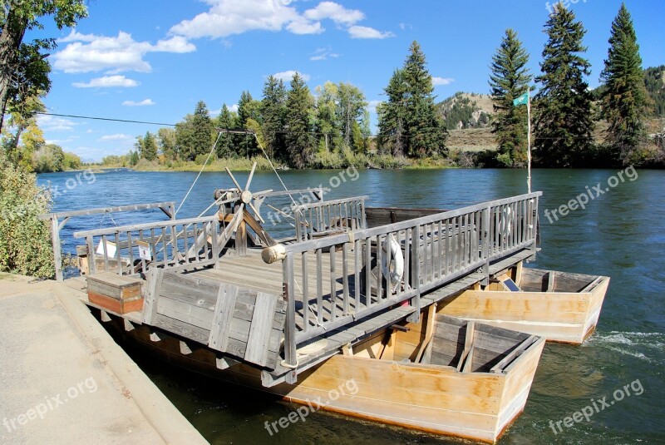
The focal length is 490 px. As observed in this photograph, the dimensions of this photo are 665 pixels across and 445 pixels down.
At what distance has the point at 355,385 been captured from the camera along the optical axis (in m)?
6.03

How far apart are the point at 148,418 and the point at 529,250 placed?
27.1ft

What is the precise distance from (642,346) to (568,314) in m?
1.91

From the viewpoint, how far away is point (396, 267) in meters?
6.34

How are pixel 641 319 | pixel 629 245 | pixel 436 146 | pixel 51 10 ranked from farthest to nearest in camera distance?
pixel 436 146 → pixel 629 245 → pixel 51 10 → pixel 641 319

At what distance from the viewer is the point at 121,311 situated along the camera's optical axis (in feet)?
21.7

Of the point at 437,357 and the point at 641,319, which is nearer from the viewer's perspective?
the point at 437,357

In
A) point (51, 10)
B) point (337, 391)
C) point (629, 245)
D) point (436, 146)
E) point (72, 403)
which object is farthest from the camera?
point (436, 146)

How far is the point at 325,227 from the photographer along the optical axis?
1145cm

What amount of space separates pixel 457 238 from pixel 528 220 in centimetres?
295

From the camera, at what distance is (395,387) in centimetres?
584

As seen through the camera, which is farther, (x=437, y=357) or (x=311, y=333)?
(x=437, y=357)

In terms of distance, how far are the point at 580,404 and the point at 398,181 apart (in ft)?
135

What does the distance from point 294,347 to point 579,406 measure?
15.2ft

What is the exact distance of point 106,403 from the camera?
4.50 meters

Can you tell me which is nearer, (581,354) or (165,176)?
(581,354)

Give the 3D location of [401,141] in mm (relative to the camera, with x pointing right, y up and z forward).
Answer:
(10094, 11726, 71438)

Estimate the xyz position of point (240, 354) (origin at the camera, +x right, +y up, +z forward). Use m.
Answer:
(-0.94, -1.35, 5.03)

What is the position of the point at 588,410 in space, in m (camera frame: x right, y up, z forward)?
(3.63, -2.66, 6.96)

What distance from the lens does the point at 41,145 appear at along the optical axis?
95.1 feet

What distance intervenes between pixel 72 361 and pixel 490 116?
67901mm

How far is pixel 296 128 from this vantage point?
242 feet

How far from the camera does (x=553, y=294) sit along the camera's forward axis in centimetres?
820
